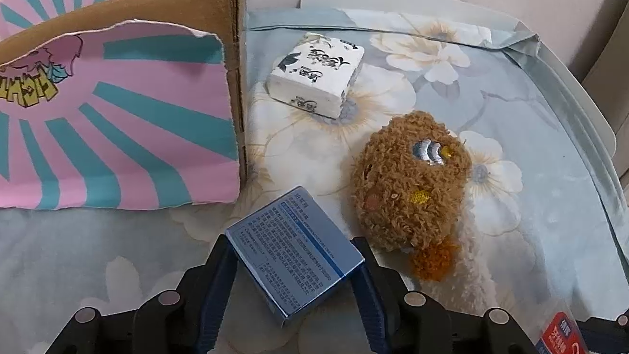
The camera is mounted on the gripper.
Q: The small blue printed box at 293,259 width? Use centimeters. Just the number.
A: 3.3
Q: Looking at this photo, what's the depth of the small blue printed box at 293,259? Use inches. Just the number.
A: 3.7
